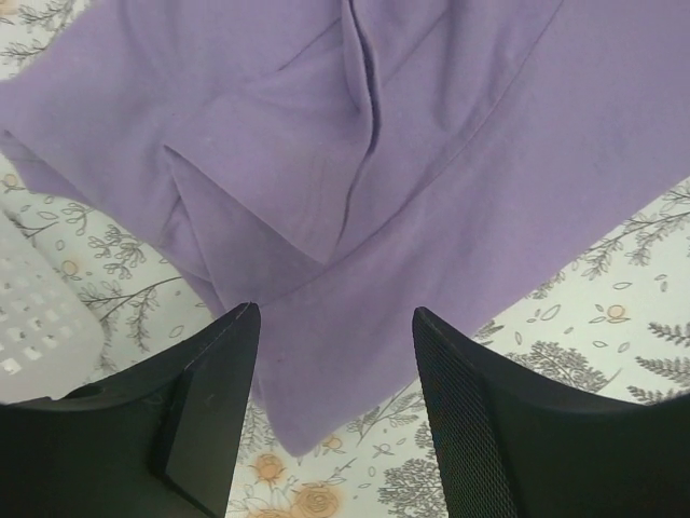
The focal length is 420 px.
- How far across, left or right, is the cloth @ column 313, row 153 from the jaws?
- Left 1.0cm.
- What advance is still needed to bring the fingertips level with the cloth?
- 8.7cm.
